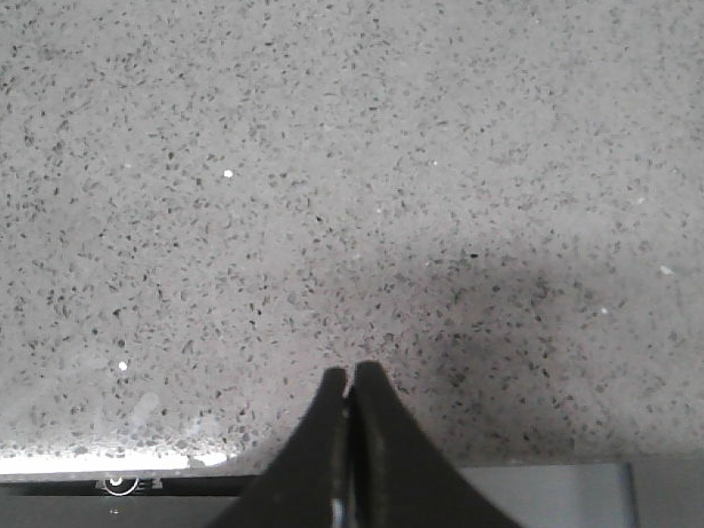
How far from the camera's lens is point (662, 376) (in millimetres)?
209

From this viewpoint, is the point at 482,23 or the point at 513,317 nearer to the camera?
the point at 513,317

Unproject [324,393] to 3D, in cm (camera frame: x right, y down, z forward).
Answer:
(-0.5, 2.3, 10.0)

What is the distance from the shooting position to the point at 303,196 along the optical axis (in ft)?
0.71

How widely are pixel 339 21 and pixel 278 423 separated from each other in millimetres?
162

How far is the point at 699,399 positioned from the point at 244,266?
17.3 cm

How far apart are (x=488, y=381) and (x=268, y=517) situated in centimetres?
15.2

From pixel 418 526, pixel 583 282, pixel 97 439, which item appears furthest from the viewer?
pixel 583 282

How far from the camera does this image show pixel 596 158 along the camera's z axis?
0.23 m

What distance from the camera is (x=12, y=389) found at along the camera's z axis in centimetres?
19.5

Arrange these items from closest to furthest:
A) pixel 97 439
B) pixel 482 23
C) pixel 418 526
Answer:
pixel 418 526
pixel 97 439
pixel 482 23

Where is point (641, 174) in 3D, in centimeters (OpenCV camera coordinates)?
(11.5, -3.6, 22.6)

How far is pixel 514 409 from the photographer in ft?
0.67

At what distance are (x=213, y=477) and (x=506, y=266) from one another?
13.0 centimetres

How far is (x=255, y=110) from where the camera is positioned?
0.22 metres

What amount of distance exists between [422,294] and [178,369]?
92mm

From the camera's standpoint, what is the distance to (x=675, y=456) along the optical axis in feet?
0.67

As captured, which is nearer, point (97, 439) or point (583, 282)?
point (97, 439)

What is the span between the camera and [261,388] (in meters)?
0.20

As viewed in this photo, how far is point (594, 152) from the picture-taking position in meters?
0.23

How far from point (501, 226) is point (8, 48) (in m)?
0.21

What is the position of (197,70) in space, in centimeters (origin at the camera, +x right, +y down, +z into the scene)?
(-6.2, -7.7, 22.6)

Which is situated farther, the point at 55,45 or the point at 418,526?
the point at 55,45
